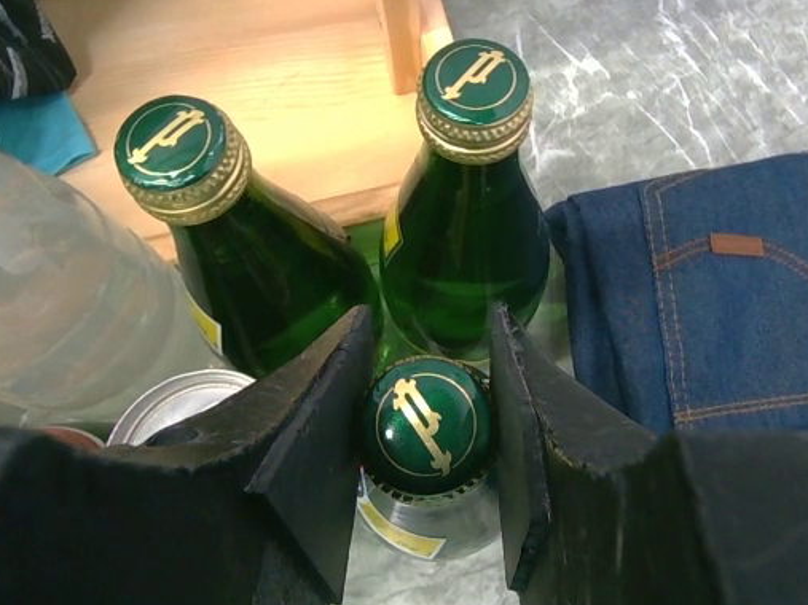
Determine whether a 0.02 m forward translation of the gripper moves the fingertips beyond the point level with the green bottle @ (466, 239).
nope
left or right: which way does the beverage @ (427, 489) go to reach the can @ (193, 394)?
left
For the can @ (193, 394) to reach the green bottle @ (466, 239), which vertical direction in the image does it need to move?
up
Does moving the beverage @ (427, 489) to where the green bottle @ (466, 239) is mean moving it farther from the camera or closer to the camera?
farther
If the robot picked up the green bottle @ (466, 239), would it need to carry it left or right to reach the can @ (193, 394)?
left
